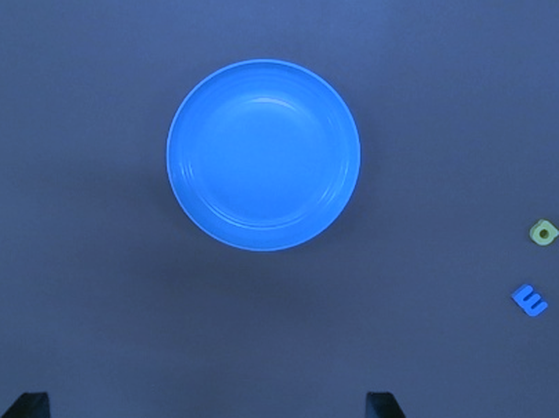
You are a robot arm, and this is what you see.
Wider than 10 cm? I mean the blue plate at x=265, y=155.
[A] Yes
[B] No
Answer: A
